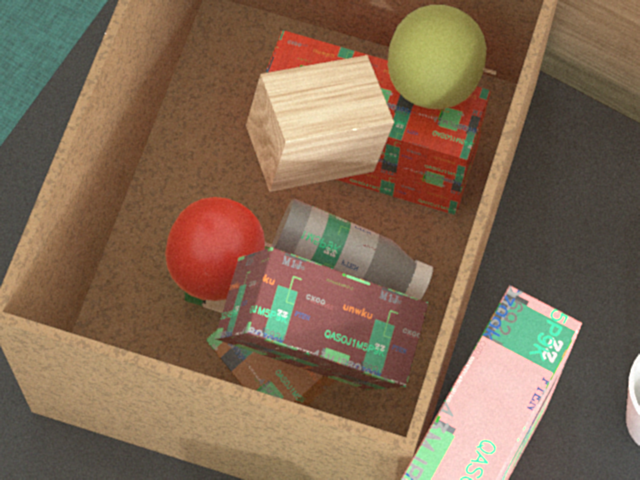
Let me check the distance from the spot at (526,12) to the block at (318,122). Report lengths in m. Just the number.
Answer: 0.21
The spot at (99,251) is further than the box at (322,320) by how much? Report lengths in m. Just the number.
Answer: 0.20
Work out how far the bottle at (349,249) is from the camera's viewpoint. Report lengths in m. Just the number.
Answer: 1.42
Tell me how far it is between the box at (322,320) and the bottle at (349,249). Report lengths in m. Just the number.
Answer: 0.13
How far does the spot at (434,138) sit from the spot at (532,430)? Report lengths in m. Just the number.
Answer: 0.24
From the viewpoint of this shot, is the block at (318,122) under 2.8 m away? Reply YES or NO.
Answer: YES
Along the viewing direction, how far away is the spot at (179,290)? Report lengths in m. Just the number.
Answer: 1.50
